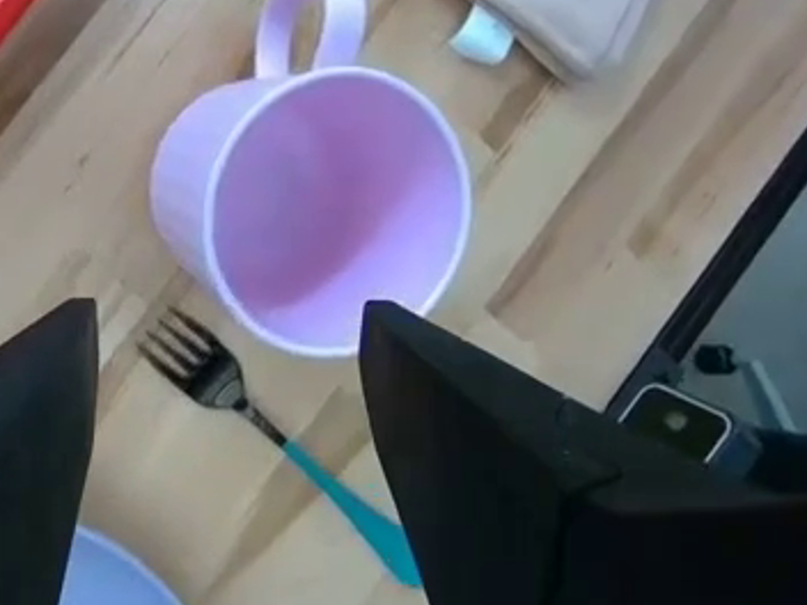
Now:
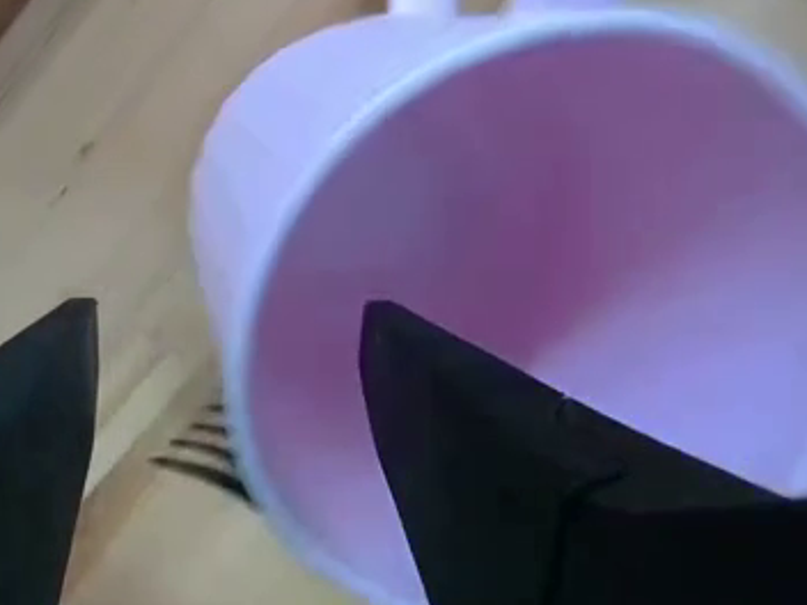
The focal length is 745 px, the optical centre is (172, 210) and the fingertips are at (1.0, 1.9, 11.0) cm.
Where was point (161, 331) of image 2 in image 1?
[128, 278]
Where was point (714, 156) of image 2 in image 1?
[404, 140]
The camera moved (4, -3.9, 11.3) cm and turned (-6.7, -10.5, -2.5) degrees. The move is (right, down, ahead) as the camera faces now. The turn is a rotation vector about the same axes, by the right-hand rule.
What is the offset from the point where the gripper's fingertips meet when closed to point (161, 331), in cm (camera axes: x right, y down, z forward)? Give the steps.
Match in image 1: (128, 278)
Lens distortion: small
With the camera's turn undone = (128, 278) rotated by (6.7, 10.5, 2.5) degrees = (264, 192)
Shift in y = 192 - 331 = -139 px
Pixels from centre = 192 - 210 = -18 px
Depth = (focal length × move down - pixels from centre × move ahead) / shift = (745 × (-3.9) - (-18) × 11.3) / (-139) = (-2905.5 - (-203.4)) / (-139) = -2702.1 / (-139) = 19.4 cm
Right of the camera = (x - centre x) × depth / focal length = (161 - 172) × 19.4 / 745 = -0.3 cm
Down from the camera = (y - centre y) × depth / focal length = (331 - 210) × 19.4 / 745 = 3.2 cm
From the fingertips = (right, down, depth) - fingertips = (-0.3, 3.2, 19.4) - (1.0, 1.9, 11.0) = (-1.3, 1.3, 8.4) cm
Between the fingers? no
